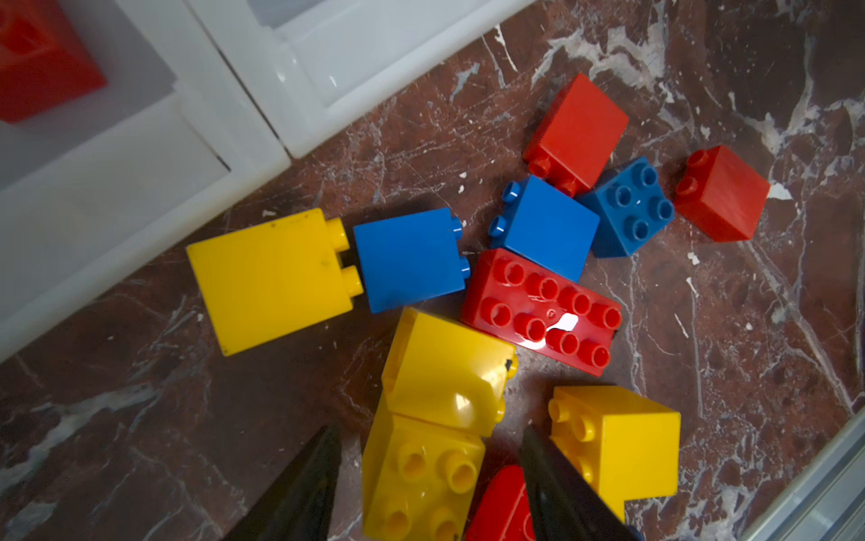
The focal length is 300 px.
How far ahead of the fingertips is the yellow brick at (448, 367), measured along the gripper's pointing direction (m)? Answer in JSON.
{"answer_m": 0.018}
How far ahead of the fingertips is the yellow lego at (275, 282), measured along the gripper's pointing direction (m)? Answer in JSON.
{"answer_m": 0.020}
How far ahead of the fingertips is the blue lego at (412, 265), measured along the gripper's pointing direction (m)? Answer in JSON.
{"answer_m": 0.044}
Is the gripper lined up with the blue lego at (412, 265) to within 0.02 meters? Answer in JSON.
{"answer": false}
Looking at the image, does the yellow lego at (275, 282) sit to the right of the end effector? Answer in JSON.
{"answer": false}
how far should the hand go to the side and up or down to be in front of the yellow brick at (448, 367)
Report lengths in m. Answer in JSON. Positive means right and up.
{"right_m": 0.007, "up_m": 0.013}
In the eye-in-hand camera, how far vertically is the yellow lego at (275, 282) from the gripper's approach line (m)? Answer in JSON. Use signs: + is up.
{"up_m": 0.043}
